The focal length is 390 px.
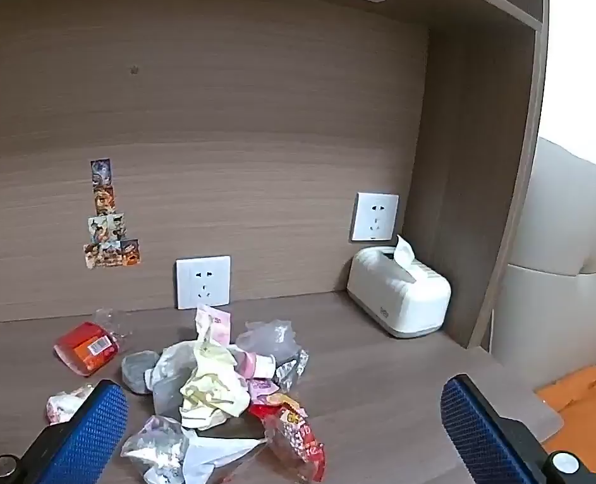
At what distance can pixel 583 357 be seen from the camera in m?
0.82

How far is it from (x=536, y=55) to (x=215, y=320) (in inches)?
22.35

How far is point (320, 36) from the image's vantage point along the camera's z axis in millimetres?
528

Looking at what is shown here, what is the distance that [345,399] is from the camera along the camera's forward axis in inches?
17.44

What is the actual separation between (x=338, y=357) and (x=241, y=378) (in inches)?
6.89

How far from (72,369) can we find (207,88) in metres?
0.42

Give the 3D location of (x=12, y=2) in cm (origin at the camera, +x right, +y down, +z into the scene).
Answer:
(-37.5, -33.9, 34.0)

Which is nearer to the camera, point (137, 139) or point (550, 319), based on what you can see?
point (137, 139)

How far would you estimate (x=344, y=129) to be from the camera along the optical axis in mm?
599

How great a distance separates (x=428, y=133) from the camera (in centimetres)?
62.9

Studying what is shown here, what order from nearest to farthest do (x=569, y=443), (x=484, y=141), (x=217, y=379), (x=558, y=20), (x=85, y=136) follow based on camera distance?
1. (x=217, y=379)
2. (x=85, y=136)
3. (x=484, y=141)
4. (x=569, y=443)
5. (x=558, y=20)

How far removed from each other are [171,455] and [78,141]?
0.41 metres

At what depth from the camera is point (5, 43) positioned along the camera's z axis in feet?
1.18

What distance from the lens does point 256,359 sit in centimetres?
41.0

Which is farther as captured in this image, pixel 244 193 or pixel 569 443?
pixel 569 443

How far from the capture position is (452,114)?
573 mm

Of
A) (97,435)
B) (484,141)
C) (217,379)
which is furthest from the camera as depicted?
(484,141)

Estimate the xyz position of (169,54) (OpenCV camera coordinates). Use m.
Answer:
(-0.170, -0.258, 0.461)

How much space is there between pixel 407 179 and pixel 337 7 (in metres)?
0.32

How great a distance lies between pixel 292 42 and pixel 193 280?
0.39 metres

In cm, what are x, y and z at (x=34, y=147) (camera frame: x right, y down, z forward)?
(-35.6, -13.8, 43.1)

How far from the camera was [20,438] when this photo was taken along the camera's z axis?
29.8 centimetres

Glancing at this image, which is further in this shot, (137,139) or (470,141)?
(470,141)
